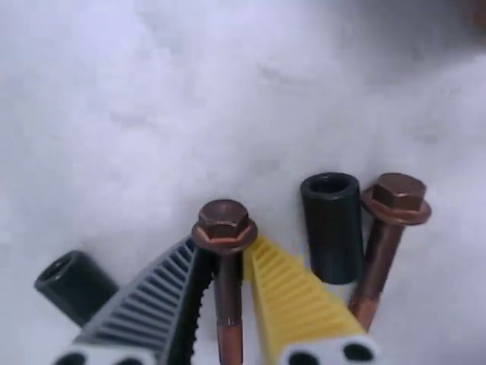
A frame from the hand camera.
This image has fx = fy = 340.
Operator: Answer false or true: the gripped bolt at (224, 227) is to the left of the loose bolt at (389, 236). Answer in JSON.
Robot: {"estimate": "true"}
Operator: Is it true or false that the loose bolt at (389, 236) lies on the side of the gripped bolt at (224, 227) opposite the left? Answer in JSON.
Robot: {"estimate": "true"}
